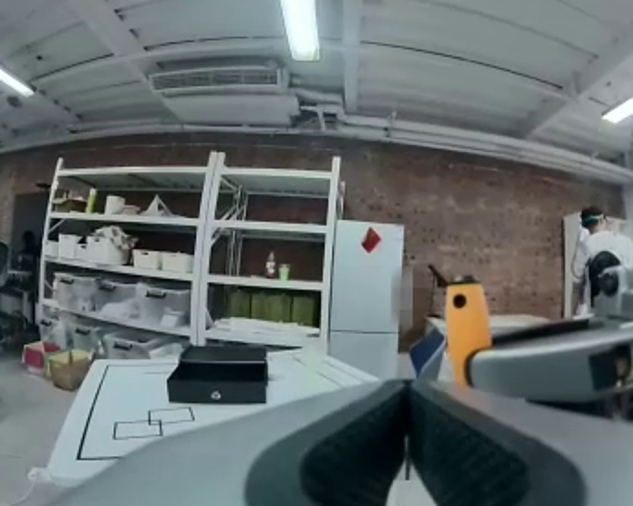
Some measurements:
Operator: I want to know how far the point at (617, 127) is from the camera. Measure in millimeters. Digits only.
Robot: 1823
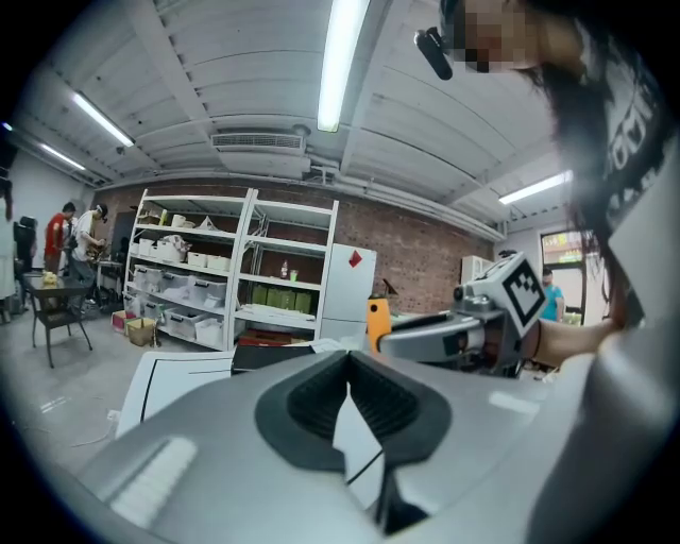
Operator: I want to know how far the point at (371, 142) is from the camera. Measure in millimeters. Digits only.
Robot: 1787
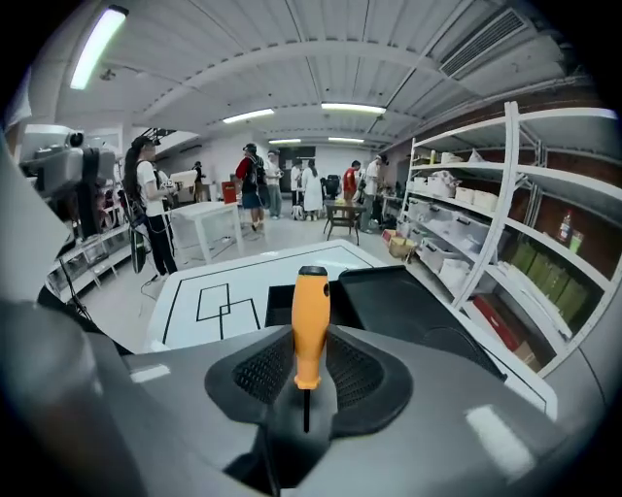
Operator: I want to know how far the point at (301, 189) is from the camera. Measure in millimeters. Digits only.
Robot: 4001
